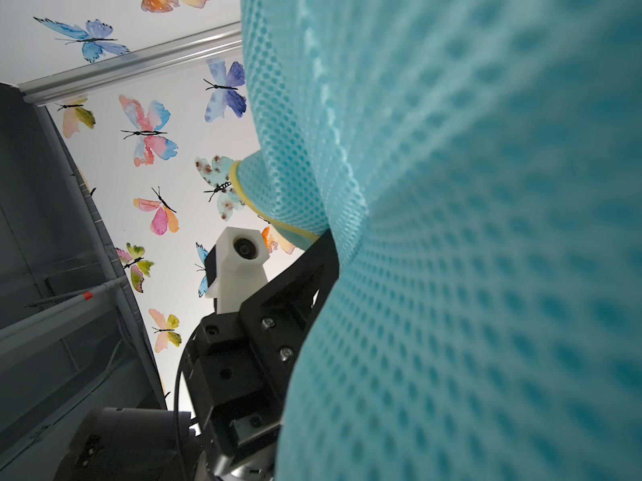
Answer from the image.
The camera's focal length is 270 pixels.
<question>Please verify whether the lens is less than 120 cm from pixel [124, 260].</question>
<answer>Yes</answer>
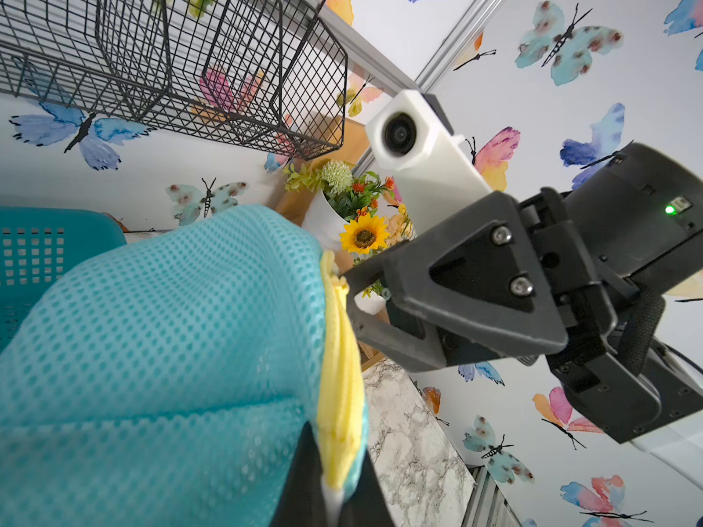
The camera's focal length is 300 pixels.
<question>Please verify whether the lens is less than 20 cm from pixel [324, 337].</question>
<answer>Yes</answer>
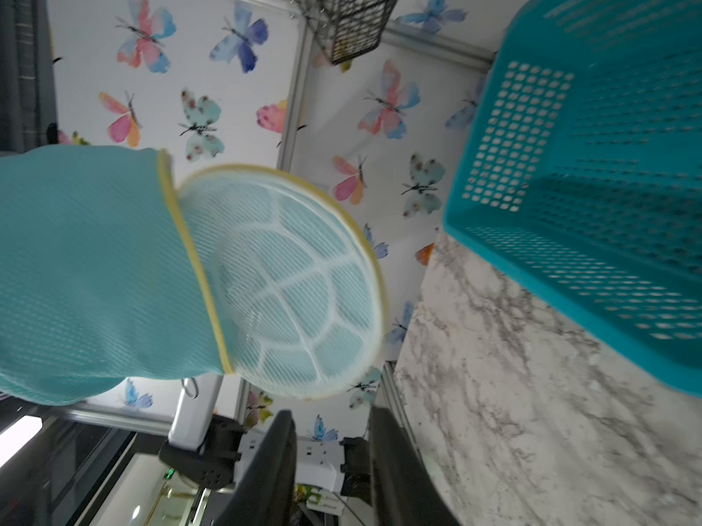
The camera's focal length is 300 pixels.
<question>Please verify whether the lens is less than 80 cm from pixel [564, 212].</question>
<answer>Yes</answer>
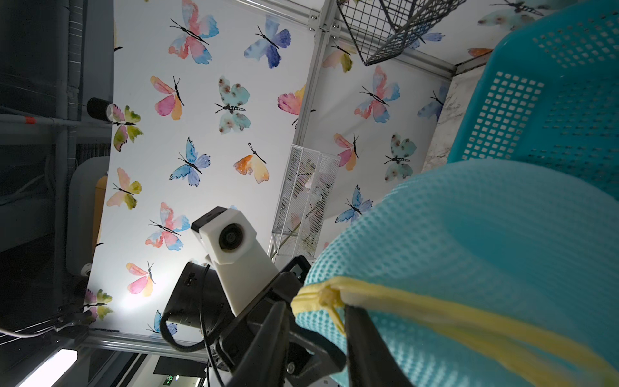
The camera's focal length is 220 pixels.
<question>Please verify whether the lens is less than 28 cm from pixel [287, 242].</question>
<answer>No</answer>
